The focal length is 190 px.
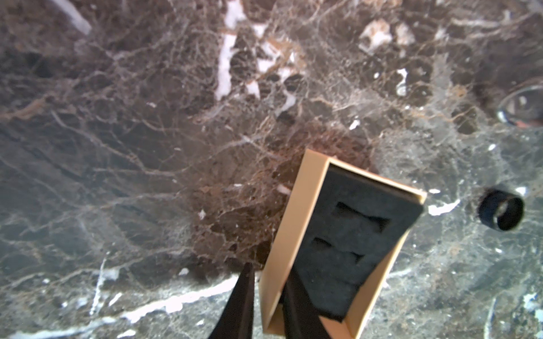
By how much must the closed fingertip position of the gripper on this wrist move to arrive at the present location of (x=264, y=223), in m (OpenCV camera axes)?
(-0.001, -0.021, 0.005)

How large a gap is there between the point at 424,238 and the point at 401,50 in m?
0.103

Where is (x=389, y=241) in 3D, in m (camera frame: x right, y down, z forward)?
(0.055, 0.032, 0.085)

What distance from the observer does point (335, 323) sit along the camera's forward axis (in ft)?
0.325

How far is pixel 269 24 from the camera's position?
8.3 cm

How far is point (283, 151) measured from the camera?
95 mm

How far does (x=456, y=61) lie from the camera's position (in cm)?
9.8

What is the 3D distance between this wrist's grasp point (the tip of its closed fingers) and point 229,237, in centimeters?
2.5

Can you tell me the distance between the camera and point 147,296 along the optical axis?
99 millimetres

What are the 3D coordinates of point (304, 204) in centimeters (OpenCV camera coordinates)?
(1.6, 1.6, 8.3)

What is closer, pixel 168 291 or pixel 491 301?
pixel 168 291

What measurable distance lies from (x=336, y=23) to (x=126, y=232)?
13.5 cm

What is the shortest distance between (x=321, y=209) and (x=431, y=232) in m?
0.088

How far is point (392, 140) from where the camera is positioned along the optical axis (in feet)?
0.333

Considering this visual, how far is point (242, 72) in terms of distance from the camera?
85 millimetres

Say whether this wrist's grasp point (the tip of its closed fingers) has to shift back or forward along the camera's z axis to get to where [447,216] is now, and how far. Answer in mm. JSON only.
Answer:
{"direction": "forward", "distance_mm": 21}

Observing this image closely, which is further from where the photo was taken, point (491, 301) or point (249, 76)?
point (491, 301)

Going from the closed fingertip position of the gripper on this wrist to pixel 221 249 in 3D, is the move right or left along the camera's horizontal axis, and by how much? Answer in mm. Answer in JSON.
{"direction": "left", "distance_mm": 24}

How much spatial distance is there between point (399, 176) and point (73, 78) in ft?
0.525

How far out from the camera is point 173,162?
0.290 feet

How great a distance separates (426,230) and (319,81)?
108 mm

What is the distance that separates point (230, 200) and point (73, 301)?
9.0cm

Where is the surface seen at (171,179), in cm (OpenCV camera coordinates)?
(-4.4, 0.7, 9.0)

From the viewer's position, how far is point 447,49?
96mm
